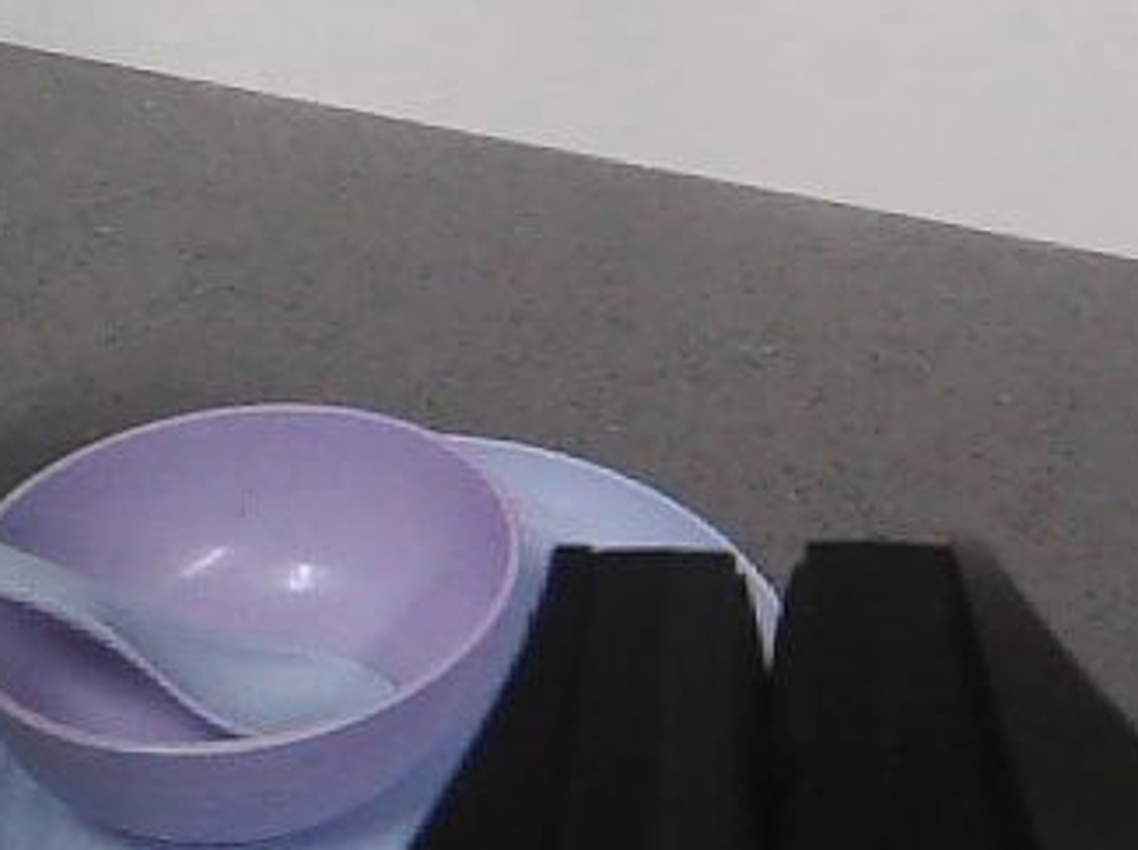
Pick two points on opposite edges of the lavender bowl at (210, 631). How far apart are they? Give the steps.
Actual span ≈ 13.2 cm
Endpoints: (7, 744), (485, 479)
Span in the image = √((485 - 7)² + (744 - 479)²) = 547 px
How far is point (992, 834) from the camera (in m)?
0.086
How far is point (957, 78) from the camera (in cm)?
75.1
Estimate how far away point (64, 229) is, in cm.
69.3
